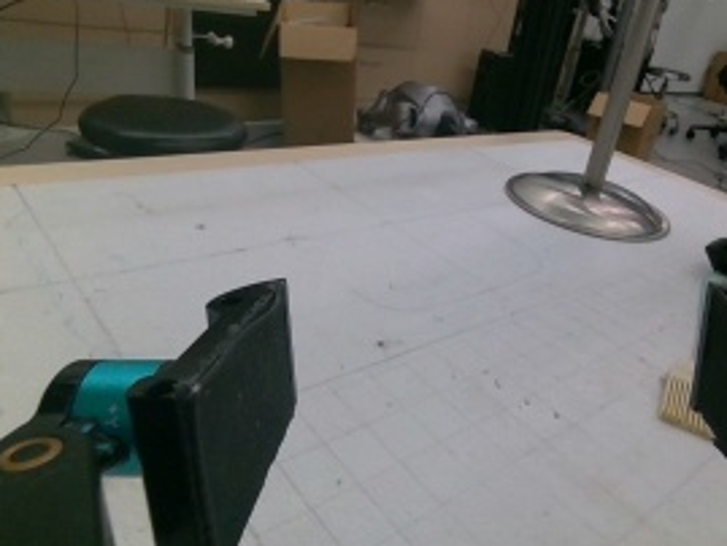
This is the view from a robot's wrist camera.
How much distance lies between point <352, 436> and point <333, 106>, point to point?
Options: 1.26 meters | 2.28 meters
2.28 meters
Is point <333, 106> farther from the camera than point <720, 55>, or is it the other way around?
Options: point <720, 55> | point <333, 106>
point <720, 55>
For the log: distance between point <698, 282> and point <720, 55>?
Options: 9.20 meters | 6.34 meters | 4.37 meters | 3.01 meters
4.37 meters
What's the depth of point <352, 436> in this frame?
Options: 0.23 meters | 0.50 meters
0.23 meters
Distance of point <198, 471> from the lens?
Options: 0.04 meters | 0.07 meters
0.07 meters
